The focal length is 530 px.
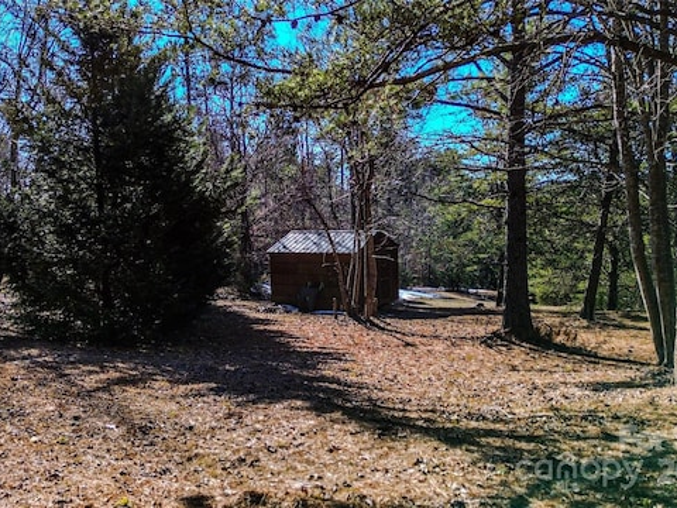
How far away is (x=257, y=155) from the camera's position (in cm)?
1685

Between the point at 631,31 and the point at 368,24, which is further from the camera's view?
the point at 631,31

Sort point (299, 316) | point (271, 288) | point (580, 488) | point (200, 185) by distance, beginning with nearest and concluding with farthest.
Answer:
point (580, 488), point (200, 185), point (299, 316), point (271, 288)

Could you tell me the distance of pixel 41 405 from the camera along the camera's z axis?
476 cm

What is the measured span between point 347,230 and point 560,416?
12661 mm

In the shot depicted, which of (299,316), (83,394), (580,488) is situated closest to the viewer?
(580,488)

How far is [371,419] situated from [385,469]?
1.19 metres

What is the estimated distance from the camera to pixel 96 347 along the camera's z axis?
25.9 ft

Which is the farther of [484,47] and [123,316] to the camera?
[123,316]

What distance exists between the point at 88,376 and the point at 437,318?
10.7m

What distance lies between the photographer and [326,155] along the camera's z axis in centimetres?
1447

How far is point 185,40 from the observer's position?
13.6 feet

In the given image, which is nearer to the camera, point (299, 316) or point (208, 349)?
point (208, 349)

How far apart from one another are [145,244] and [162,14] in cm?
471

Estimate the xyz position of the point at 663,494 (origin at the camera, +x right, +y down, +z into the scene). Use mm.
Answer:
(1728, 1281, 2931)

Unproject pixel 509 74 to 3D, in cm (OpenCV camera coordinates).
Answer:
(239, -252, 760)

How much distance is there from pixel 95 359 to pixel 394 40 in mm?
5560

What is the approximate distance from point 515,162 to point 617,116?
2835 millimetres

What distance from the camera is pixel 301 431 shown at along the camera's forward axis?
173 inches

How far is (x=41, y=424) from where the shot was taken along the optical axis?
4.27 metres

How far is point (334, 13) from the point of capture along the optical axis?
392 cm

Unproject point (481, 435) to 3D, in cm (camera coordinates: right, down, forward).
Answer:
(110, 140, 419)

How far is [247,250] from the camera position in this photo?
19563mm
